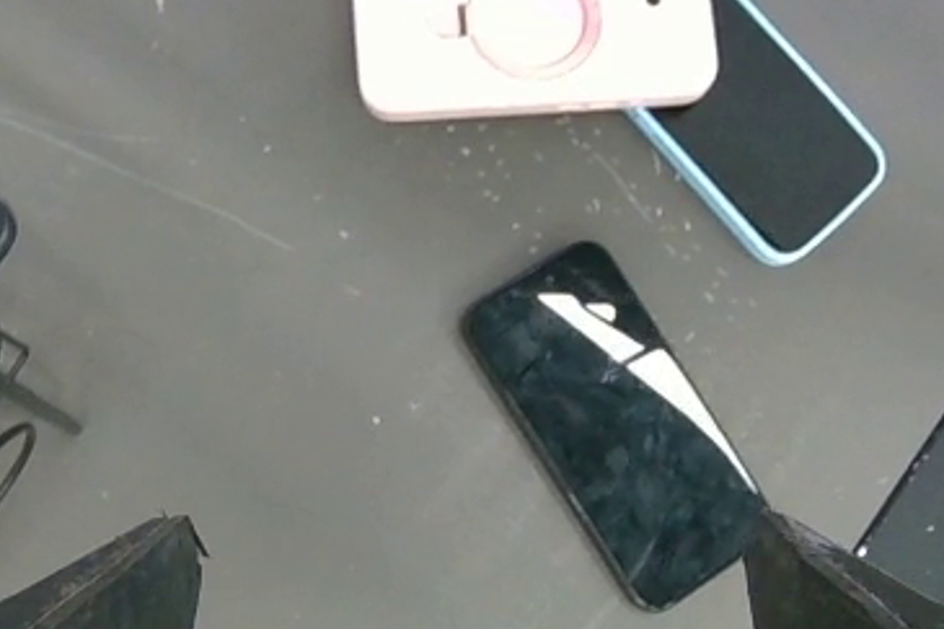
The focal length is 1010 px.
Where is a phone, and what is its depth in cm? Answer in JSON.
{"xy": [565, 340], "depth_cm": 41.7}
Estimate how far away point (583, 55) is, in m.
0.420
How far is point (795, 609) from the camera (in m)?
0.127
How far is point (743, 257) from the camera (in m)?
0.443
